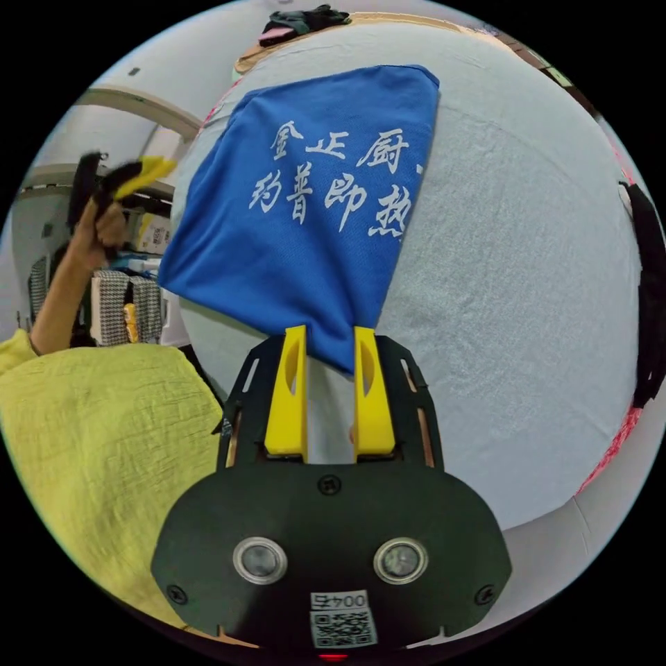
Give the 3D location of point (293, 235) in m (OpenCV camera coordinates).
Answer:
(-0.053, -0.129, 0.222)

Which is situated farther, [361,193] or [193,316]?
[193,316]

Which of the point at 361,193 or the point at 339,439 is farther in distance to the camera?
the point at 339,439

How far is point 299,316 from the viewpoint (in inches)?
9.29

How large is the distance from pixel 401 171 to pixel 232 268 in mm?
262

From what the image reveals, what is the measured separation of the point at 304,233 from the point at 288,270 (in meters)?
0.051

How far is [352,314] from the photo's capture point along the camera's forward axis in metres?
0.221

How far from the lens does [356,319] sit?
220mm

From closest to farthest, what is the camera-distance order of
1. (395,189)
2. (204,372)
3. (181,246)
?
(395,189)
(181,246)
(204,372)

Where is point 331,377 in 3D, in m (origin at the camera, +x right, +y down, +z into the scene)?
(-0.004, 0.052, 0.251)

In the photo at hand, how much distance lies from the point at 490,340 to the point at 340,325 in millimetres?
185

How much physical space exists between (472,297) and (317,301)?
0.605 ft

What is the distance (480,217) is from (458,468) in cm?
34.6

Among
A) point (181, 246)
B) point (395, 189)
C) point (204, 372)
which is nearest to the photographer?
point (395, 189)

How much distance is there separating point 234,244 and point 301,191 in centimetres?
12.3

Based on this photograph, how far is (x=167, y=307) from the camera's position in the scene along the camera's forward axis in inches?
39.69

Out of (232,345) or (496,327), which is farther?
(232,345)

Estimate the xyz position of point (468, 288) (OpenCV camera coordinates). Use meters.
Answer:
(0.153, -0.056, 0.188)

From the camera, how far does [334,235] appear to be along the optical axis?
0.681ft

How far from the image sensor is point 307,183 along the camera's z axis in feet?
0.665

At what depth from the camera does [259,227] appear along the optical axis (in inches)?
9.10

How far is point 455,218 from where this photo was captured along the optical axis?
0.177 meters

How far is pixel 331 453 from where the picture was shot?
273 mm
